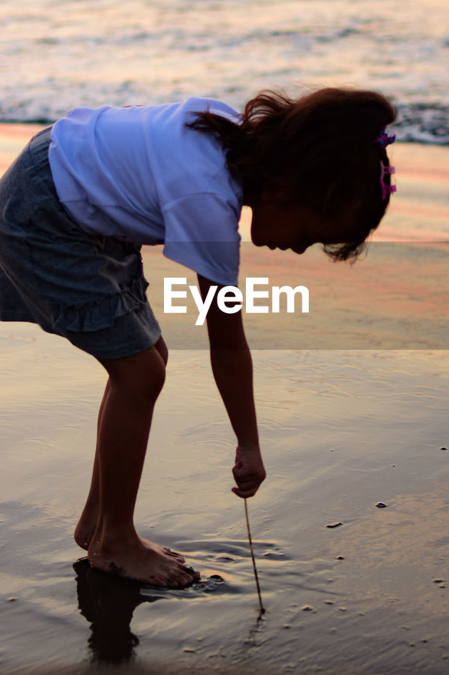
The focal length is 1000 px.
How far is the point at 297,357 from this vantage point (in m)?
3.65

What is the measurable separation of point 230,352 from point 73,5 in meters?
17.1

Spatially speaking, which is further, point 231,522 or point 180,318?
point 180,318

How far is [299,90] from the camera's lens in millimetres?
9076

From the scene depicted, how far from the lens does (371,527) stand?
254 centimetres

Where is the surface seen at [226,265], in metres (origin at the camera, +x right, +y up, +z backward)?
(0.00, 0.14, -1.97)

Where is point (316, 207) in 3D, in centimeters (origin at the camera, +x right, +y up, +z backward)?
(19, 27, -204)

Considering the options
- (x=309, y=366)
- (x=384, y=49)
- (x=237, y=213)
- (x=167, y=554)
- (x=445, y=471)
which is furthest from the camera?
(x=384, y=49)

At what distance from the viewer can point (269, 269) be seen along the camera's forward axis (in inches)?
187

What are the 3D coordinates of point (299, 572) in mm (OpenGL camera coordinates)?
(173, -543, -2333)

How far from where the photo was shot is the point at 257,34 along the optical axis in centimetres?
1405

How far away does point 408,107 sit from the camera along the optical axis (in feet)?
30.8

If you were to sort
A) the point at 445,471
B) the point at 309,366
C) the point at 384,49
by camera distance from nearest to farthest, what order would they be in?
the point at 445,471 < the point at 309,366 < the point at 384,49

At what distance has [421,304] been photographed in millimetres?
4204

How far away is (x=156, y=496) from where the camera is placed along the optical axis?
273 centimetres

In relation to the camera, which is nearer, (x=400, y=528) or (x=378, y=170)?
(x=378, y=170)

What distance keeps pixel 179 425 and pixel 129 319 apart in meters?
0.98

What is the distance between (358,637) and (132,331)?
0.79 m

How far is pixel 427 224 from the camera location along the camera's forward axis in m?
5.42

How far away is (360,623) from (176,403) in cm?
129

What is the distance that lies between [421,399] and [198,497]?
946mm

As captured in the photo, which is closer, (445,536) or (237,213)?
(237,213)

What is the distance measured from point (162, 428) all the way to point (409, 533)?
2.94 ft
